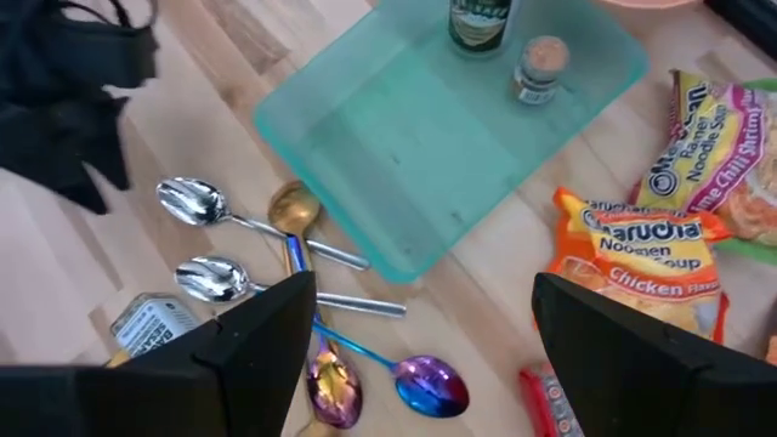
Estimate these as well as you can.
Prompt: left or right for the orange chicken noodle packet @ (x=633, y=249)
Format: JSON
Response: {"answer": "right"}

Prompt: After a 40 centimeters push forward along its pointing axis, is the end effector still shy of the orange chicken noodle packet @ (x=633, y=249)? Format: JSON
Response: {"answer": false}

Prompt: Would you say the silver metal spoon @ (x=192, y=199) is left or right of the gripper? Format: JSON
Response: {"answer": "left"}

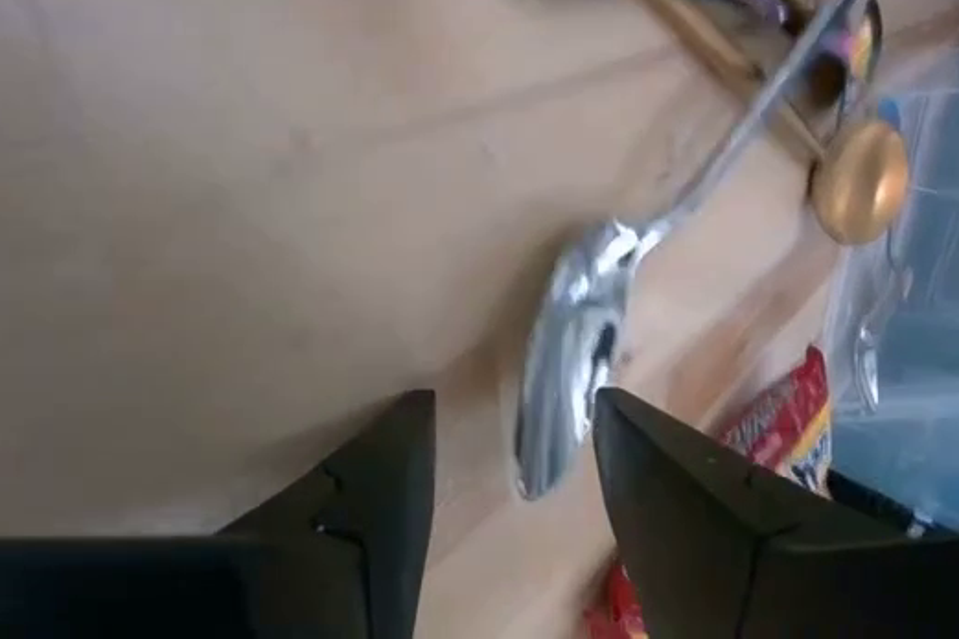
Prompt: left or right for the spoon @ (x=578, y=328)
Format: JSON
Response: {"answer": "right"}

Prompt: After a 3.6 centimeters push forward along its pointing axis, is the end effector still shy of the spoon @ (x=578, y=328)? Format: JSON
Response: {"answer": false}

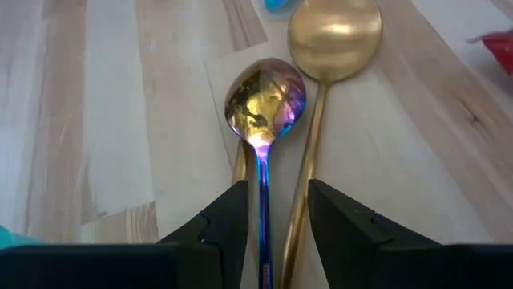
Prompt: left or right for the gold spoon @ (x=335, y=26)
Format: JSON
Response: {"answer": "right"}

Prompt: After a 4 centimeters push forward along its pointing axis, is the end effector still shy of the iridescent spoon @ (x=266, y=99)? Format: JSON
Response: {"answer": false}

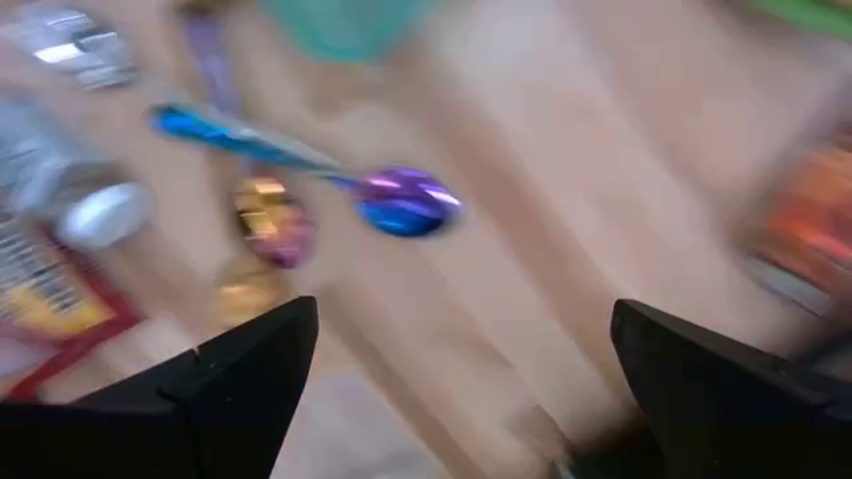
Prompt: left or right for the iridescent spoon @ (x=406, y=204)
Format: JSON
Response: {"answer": "left"}

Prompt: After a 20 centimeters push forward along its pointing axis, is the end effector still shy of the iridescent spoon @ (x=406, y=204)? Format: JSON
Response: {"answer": false}

